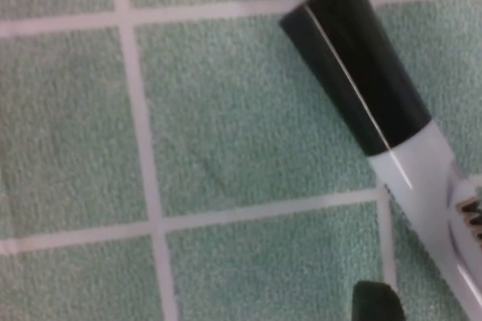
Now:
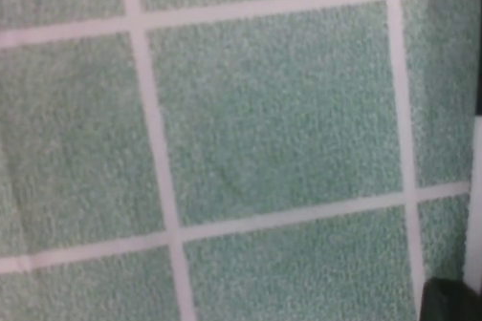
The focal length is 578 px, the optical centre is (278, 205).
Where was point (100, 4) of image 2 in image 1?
out of view
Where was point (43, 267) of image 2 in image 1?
[29, 251]
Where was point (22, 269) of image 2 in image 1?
[8, 253]
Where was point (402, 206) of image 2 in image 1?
[374, 202]
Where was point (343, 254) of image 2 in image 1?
[319, 247]
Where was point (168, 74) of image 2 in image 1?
[155, 68]
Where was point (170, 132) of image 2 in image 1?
[155, 124]
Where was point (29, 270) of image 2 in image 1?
[15, 254]
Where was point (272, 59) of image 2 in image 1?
[255, 58]
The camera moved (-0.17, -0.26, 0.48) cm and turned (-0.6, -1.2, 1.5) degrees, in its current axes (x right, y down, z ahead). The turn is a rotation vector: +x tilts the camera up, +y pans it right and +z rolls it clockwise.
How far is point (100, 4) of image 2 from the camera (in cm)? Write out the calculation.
In image 1: out of view, so can't triangulate
Depth ≈ 9.9 cm
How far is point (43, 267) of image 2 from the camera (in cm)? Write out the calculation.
In image 1: (29, 251)
Lens distortion: small
Without the rotation = (29, 251) rotated by (0.6, 1.2, -1.5) degrees = (45, 251)
Disparity in y = 251 − 267 = -16 px
Pixels from centre = 251 − 205 = 46 px
Depth = (focal length × move down − pixels from centre × move ahead) ÷ disparity = (578 × (-0.26) − 46 × 0.48) ÷ (-16) = (-150.28 − 22.08) ÷ (-16) = -172.36 ÷ (-16) = 10.8 cm
